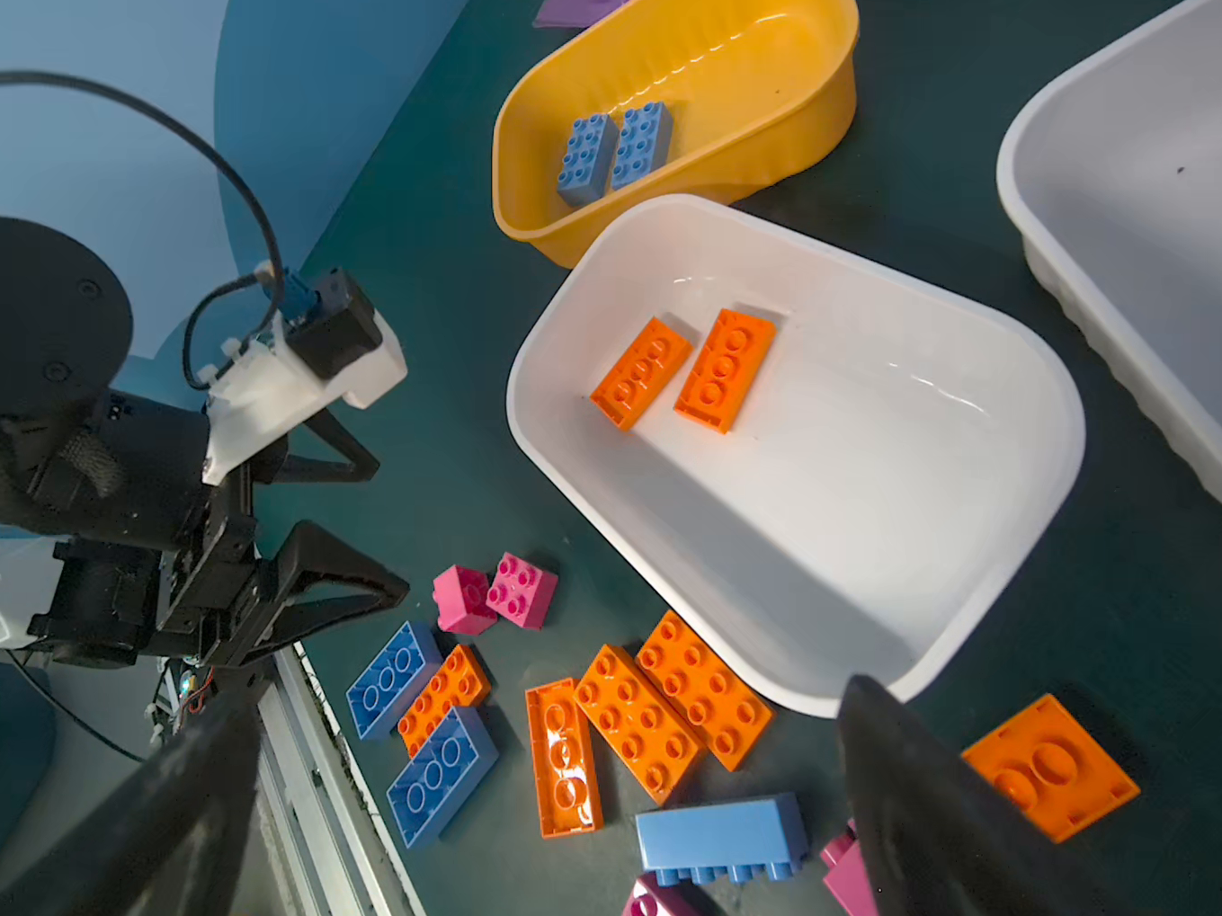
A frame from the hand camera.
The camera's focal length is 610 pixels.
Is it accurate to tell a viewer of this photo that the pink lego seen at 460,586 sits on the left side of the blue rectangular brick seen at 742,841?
yes

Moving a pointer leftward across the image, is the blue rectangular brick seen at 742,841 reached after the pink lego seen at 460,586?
no

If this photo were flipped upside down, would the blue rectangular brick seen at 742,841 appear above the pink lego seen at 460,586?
yes

